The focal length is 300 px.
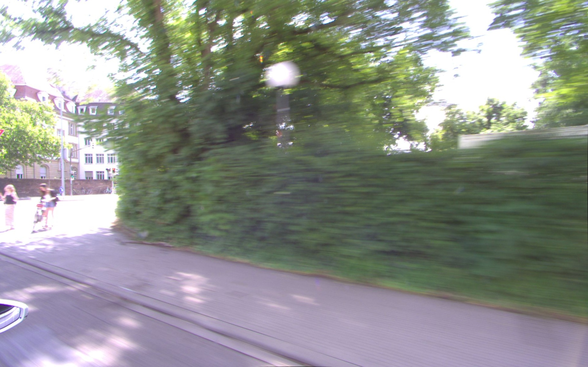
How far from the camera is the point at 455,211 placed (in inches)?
158

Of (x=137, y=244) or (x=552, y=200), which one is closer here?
(x=552, y=200)

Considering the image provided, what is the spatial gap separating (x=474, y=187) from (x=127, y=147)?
8.23 metres

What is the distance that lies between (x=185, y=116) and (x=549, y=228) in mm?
7218

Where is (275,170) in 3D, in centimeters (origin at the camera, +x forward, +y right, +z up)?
(557, -34, 33)

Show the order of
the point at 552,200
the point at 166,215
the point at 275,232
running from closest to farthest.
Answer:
the point at 552,200 < the point at 275,232 < the point at 166,215

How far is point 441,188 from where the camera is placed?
13.8 feet

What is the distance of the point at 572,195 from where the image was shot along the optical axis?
329cm

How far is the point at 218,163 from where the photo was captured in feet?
21.4

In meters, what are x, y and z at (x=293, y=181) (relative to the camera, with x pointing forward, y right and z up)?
(5.25, -0.01, 0.13)

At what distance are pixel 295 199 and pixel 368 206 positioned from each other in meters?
1.29

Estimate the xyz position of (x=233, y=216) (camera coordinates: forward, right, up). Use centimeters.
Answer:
(617, -125, -55)

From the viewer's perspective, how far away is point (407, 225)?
4.40 m

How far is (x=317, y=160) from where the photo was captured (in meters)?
4.92

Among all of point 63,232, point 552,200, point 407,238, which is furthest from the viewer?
point 63,232

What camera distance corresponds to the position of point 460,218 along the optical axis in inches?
162

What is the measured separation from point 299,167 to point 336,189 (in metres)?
0.71

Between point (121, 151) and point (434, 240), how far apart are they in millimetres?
9325

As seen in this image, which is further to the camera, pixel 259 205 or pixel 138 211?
pixel 138 211

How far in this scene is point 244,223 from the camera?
6144 millimetres

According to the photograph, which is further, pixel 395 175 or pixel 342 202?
pixel 342 202

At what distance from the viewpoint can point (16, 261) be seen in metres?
6.41

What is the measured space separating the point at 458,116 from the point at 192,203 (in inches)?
312
